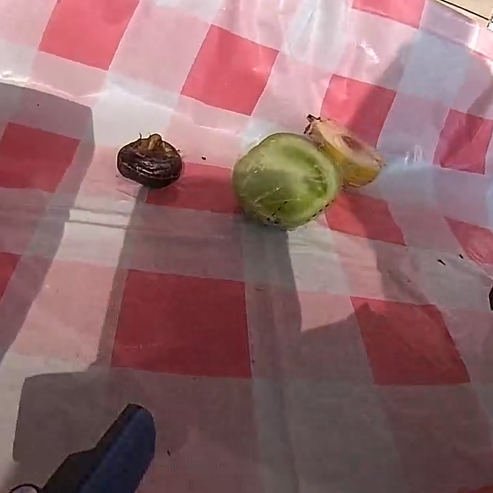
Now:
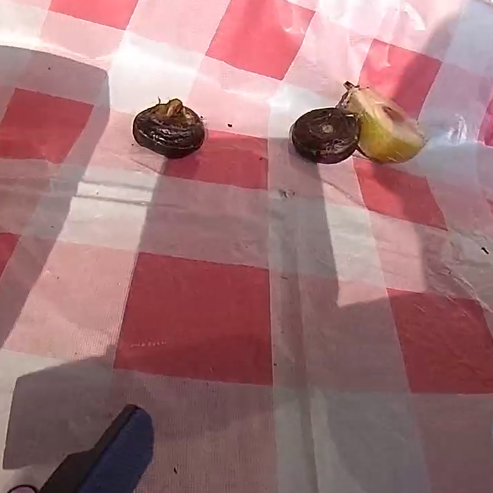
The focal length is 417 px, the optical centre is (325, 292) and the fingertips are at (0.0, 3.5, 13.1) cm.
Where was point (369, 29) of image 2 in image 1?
[329, 64]
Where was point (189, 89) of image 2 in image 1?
[167, 125]
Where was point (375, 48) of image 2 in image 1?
[335, 82]
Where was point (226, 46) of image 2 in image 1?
[199, 84]
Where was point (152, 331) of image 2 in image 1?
[143, 336]
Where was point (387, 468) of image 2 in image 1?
[360, 448]
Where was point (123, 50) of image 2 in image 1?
[106, 89]
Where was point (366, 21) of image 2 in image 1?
[326, 57]
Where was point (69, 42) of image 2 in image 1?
[57, 81]
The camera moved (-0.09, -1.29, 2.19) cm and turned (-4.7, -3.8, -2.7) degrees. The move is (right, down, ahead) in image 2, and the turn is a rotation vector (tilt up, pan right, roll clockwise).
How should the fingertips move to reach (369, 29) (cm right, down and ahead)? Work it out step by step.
Same point in image 1: (329, 64)
Lens distortion: too large to triangulate
Estimated depth ≈ 24.1 cm
Right of the camera ≈ 3.0 cm
Down from the camera ≈ -17.8 cm
Offset = (right, down, depth) - fingertips = (3.0, -17.8, 24.1) - (0.0, 3.5, 13.1) = (3.0, -21.3, 11.0) cm
Between the fingers? no
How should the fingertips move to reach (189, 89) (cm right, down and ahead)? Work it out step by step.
Same point in image 1: (167, 125)
Lens distortion: too large to triangulate
Estimated depth ≈ 23.6 cm
Right of the camera ≈ -8.8 cm
Down from the camera ≈ -13.1 cm
Offset = (right, down, depth) - fingertips = (-8.8, -13.1, 23.6) - (0.0, 3.5, 13.1) = (-8.8, -16.6, 10.5) cm
Between the fingers? no
